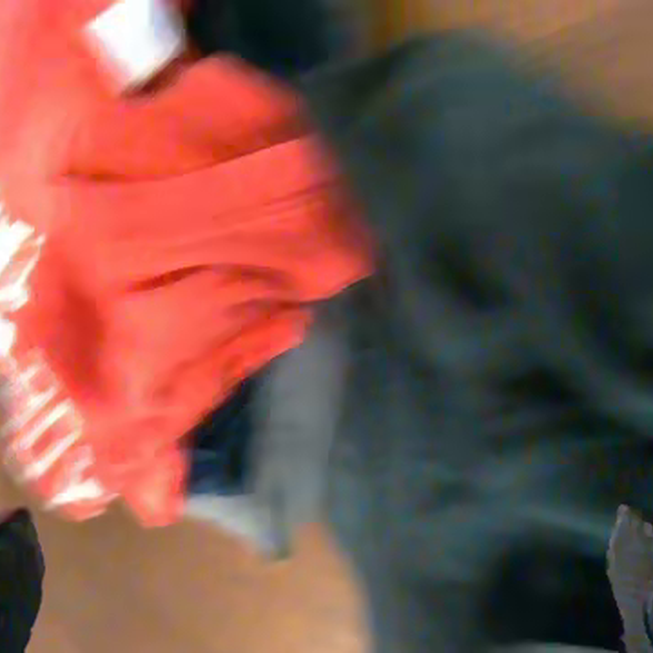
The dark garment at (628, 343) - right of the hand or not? Yes
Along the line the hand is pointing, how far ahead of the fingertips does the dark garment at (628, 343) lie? 0.065 metres
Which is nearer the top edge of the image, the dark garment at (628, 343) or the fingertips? The dark garment at (628, 343)
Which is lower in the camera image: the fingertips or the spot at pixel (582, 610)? The spot at pixel (582, 610)
